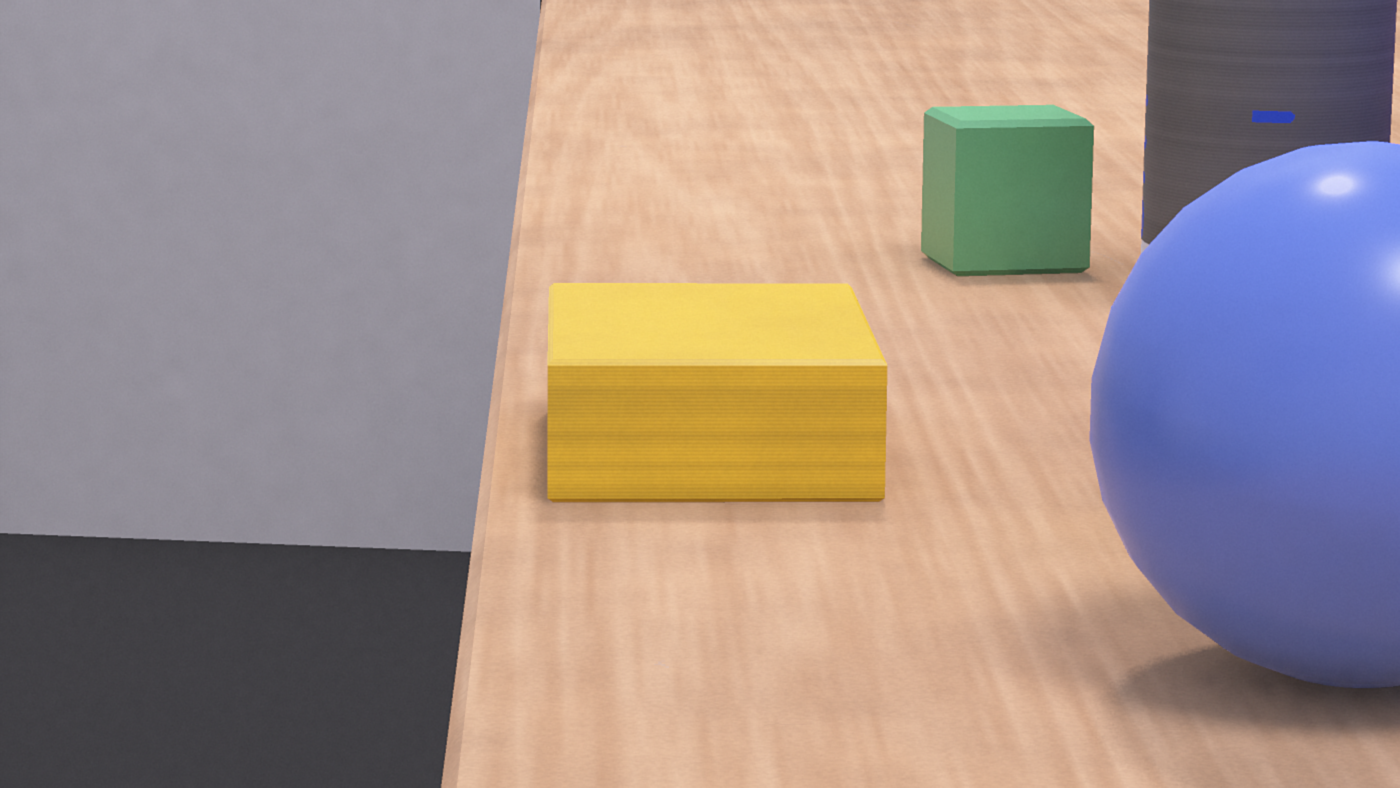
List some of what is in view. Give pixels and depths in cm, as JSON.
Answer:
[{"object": "block", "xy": [1007, 190], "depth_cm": 71.7}]

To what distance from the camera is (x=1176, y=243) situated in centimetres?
42.3

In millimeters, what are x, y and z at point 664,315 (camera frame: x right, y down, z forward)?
(-6, -12, 557)

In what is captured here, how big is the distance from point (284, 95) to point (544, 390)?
3044mm

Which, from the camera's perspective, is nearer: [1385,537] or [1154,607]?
[1385,537]

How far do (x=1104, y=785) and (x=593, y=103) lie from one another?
2.010 ft

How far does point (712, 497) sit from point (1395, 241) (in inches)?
5.79

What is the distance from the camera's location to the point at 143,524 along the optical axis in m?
3.722

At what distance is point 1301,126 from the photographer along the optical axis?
648 mm

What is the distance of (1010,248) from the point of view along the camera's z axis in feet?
2.362

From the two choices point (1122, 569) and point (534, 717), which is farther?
point (1122, 569)

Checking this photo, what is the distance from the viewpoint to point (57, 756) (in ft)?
9.815

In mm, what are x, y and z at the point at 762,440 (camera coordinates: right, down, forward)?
(9, 7, 525)

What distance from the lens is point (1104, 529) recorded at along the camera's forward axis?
20.20 inches

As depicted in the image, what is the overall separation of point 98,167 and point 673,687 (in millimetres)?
3286

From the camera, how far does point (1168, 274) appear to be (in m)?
0.420

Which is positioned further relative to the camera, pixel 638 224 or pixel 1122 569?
pixel 638 224

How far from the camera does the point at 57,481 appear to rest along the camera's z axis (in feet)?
12.220
